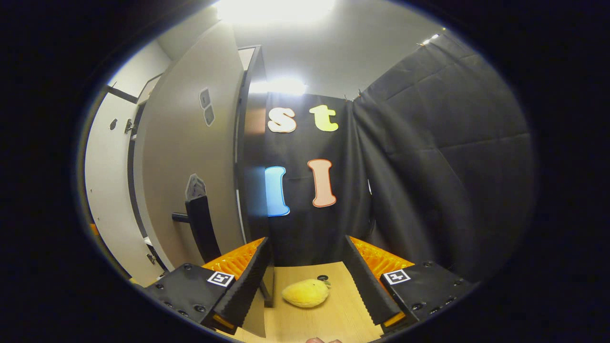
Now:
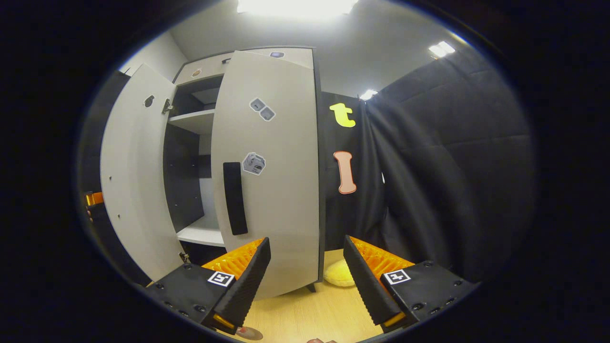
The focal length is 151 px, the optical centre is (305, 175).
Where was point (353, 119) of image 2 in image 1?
[336, 122]
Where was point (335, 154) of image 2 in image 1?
[310, 163]
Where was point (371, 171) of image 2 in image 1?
[355, 180]
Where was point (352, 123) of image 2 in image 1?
[335, 126]
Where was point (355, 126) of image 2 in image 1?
[338, 129]
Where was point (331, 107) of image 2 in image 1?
[312, 110]
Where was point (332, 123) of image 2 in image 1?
[311, 128]
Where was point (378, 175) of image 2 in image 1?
[363, 184]
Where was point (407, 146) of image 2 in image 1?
[395, 151]
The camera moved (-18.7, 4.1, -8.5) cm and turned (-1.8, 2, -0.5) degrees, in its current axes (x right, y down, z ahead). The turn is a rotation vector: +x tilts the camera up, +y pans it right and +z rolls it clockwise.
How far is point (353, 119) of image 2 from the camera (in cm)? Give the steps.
Match in image 1: (336, 122)
Lens distortion: too large to triangulate
Depth by eye ≈ 106.1 cm
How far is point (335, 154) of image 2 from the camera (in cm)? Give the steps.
Match in image 1: (310, 163)
Lens distortion: small
Without the rotation = (310, 163) rotated by (1.8, -2, 0.5) degrees = (305, 158)
Parallax in x = 305 - 335 = -30 px
Pixels from centre = 305 - 305 = 0 px
Depth = (focal length × move right - pixels from centre × move ahead) / parallax = (151 × (-18.7) - 0 × (-8.5)) / (-30) = (-2823.7 - 0) / (-30) = -2823.7 / (-30) = 94.1 cm
